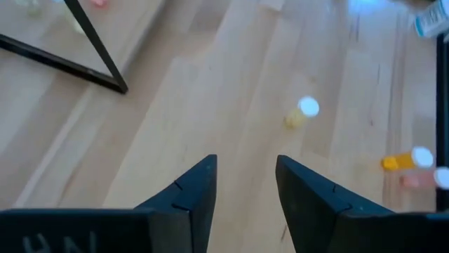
1. Hey, is the orange bottle seen at column 405, row 160 within 0.7 metres of your fingertips right now? Return a boolean.
True
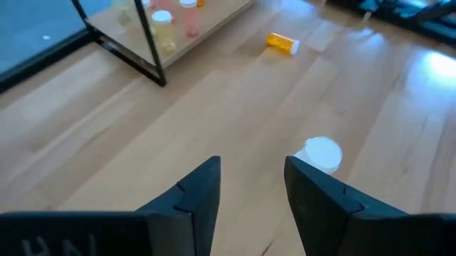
2. Hey, is the orange bottle seen at column 282, row 43 within 0.72 metres of your fingertips right now? Return a boolean.
True
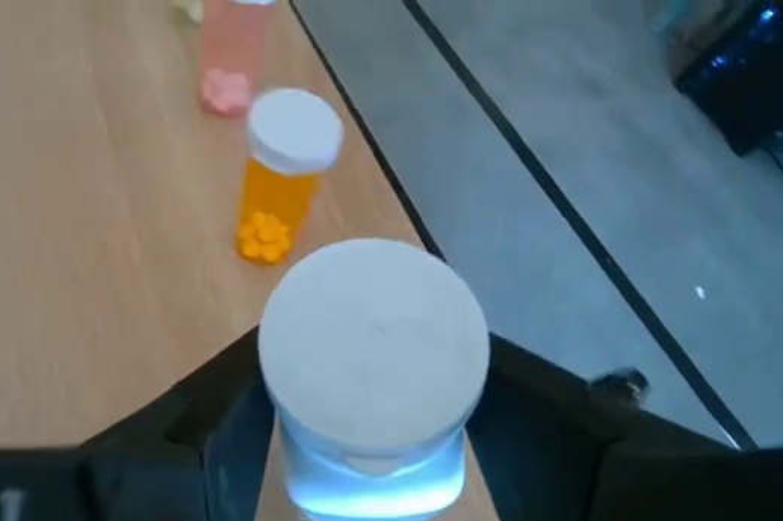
3. Hey, is the white-capped bottle seen at column 369, row 355 within 0.05 metres of your fingertips right now? Return a boolean.
True
